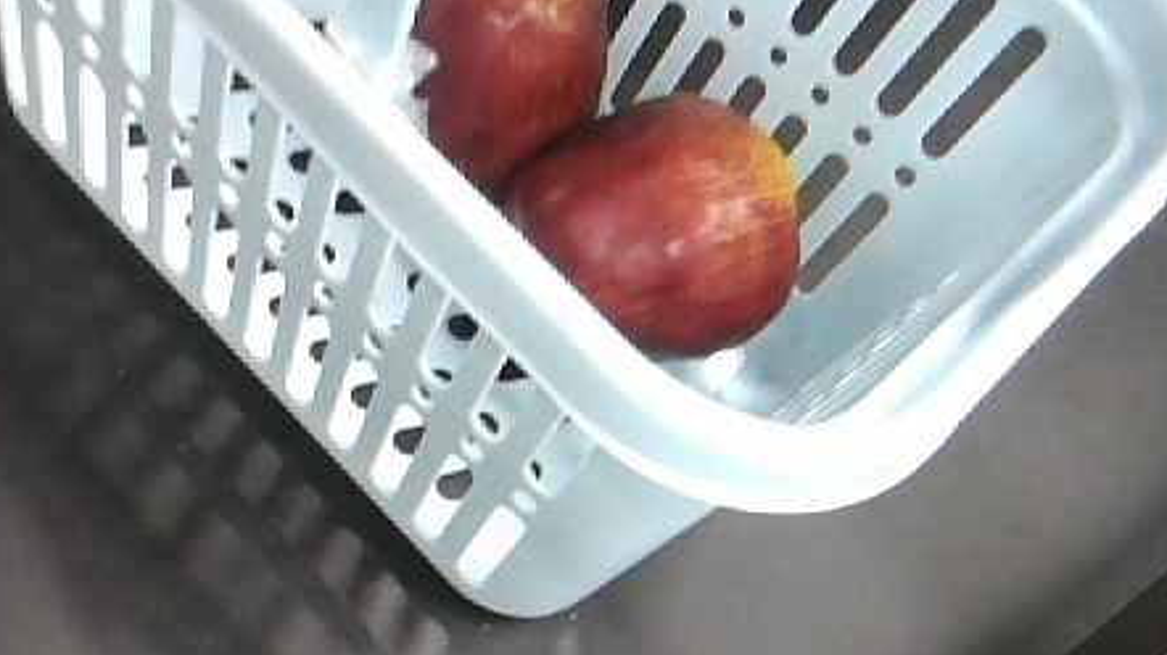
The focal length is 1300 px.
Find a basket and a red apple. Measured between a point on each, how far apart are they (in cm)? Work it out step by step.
Basket: at (986, 88), depth ≈ 34.4 cm
Red apple: at (510, 22), depth ≈ 33.9 cm
Difference in the image plane ≈ 12.6 cm
Depth difference = 34.4 - 33.9 = 0.5 cm
Distance = sqrt(difference in the image plane^2 + depth difference^2) = sqrt(12.6^2 + 0.5^2) = 12.6 cm
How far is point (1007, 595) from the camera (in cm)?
40.2
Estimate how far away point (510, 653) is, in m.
0.349
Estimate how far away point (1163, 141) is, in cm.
28.8
